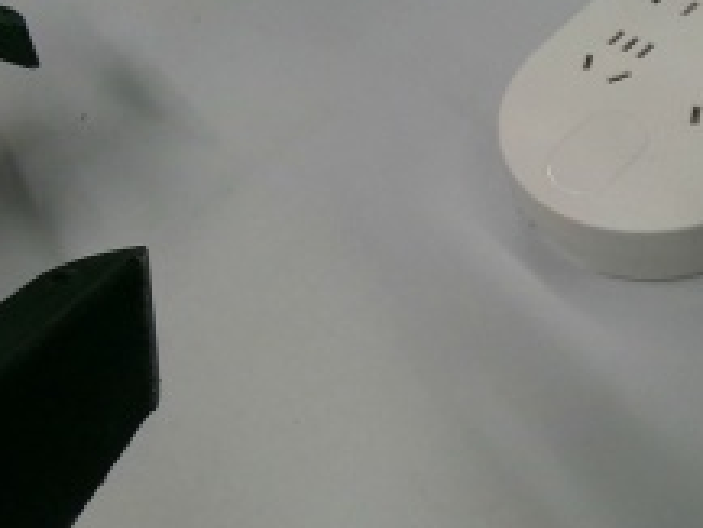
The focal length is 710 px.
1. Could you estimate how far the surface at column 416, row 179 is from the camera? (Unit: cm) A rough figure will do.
28
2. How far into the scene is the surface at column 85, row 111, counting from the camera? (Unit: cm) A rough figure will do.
39
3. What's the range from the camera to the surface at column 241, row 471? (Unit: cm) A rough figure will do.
24
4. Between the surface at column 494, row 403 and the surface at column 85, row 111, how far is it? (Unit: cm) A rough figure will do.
28
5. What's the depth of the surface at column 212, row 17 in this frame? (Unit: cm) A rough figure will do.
39
